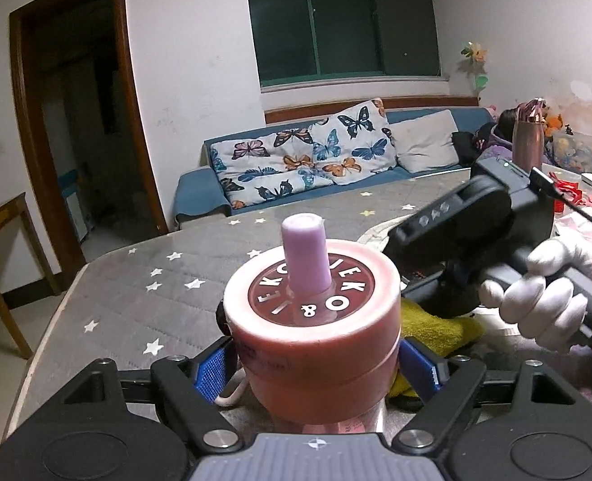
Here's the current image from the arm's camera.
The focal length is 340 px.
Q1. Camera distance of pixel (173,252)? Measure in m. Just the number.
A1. 0.56

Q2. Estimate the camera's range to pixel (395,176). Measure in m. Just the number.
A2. 2.00

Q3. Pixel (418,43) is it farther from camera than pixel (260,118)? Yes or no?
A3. yes

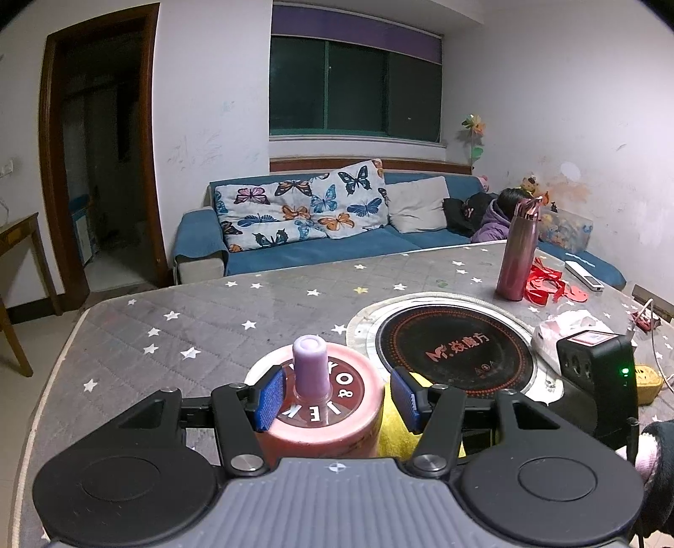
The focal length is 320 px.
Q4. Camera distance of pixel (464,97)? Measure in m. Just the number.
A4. 2.52

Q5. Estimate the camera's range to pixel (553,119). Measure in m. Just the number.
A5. 1.79

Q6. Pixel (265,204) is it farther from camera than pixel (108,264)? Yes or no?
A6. no

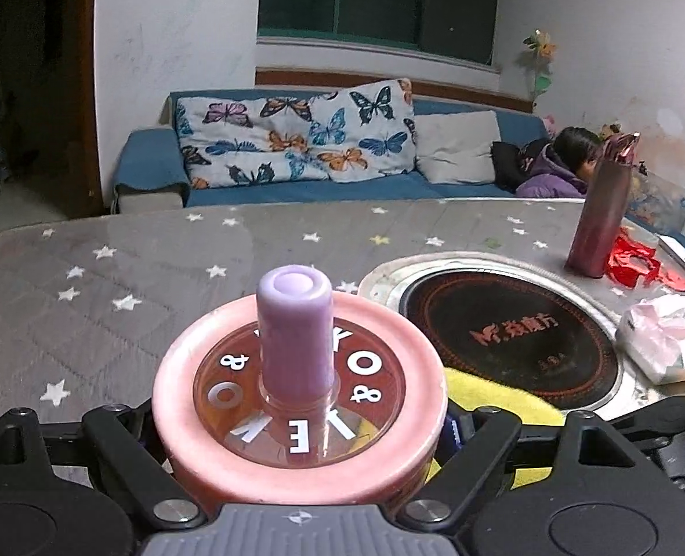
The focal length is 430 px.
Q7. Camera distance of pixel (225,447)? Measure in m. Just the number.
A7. 0.09

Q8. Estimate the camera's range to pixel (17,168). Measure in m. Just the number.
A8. 3.00

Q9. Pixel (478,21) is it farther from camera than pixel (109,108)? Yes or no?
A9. yes

